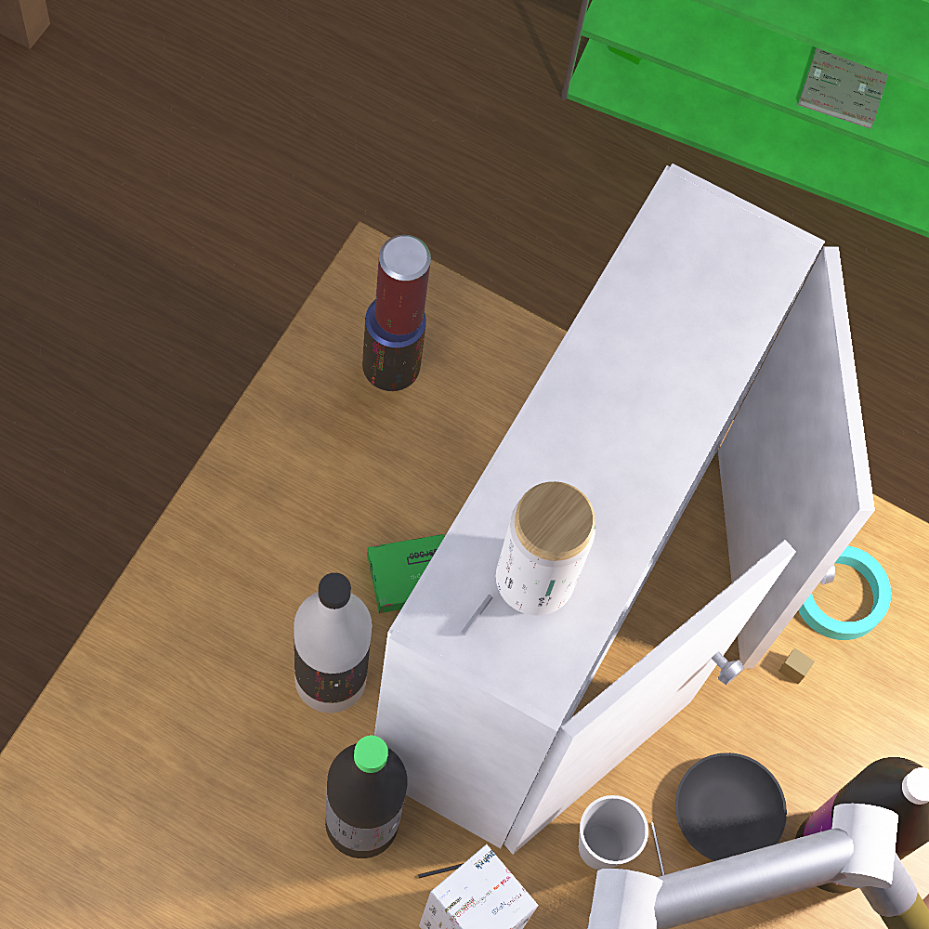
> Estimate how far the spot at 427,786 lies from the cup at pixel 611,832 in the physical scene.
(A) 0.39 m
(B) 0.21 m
(B)
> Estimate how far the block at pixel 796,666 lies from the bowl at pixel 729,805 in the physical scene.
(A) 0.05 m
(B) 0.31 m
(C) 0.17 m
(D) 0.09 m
(C)
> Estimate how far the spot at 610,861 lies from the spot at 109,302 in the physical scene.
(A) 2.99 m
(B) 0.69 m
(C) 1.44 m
(C)
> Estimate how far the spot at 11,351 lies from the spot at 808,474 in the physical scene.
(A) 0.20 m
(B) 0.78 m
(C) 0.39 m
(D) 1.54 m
(D)
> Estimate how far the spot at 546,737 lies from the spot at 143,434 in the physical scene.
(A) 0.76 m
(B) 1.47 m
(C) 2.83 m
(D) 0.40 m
(B)
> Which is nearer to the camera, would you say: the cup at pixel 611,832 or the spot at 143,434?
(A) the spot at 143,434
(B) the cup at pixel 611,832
(B)
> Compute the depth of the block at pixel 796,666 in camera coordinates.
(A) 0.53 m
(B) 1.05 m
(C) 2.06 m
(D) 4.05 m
(C)
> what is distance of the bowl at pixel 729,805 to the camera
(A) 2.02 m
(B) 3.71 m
(A)
